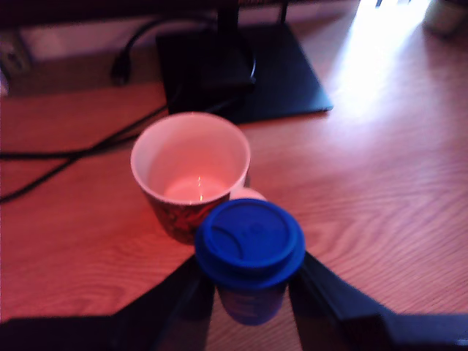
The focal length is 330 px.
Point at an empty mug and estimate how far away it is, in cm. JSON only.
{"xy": [191, 176], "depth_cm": 29.8}
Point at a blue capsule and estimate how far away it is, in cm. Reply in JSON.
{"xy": [250, 252], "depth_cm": 8.9}
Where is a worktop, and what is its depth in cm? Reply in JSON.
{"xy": [380, 183], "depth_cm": 31.6}
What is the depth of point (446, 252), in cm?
27.6
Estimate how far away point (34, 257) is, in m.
0.263
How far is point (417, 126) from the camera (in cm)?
36.2
